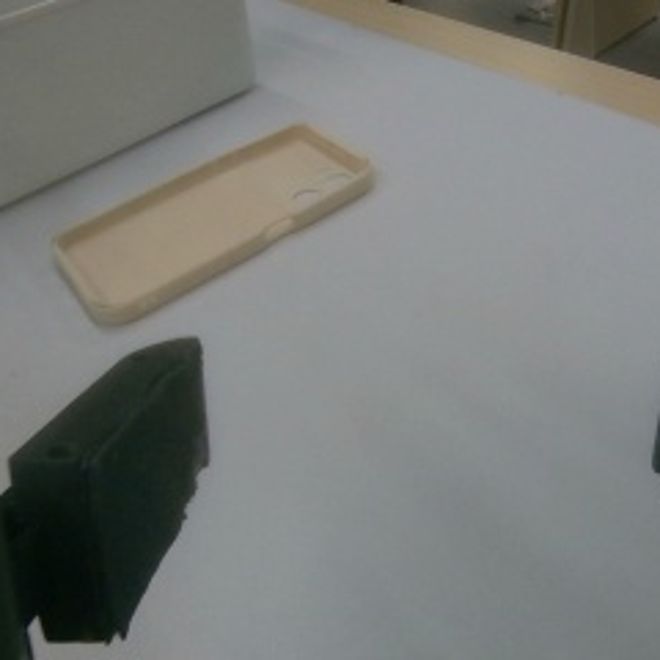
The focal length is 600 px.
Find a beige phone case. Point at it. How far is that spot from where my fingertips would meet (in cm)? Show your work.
Where the fingertips would meet: at (423, 365), depth ≈ 11.2 cm
Beige phone case: at (160, 243), depth ≈ 32.0 cm
Ahead = object depth - fingertip depth = 32.0 - 11.2 = 20.8 cm
Right of the fingertips ≈ -12.4 cm
Down from the fingertips ≈ -5.3 cm
Straight-line distance = sqrt(ahead^2 + right^2 + down^2) = sqrt(20.8^2 + (-12.4)^2 + (-5.3)^2) = 24.8 cm
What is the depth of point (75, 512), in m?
0.065
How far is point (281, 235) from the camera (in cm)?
31.8
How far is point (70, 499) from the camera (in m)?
0.065
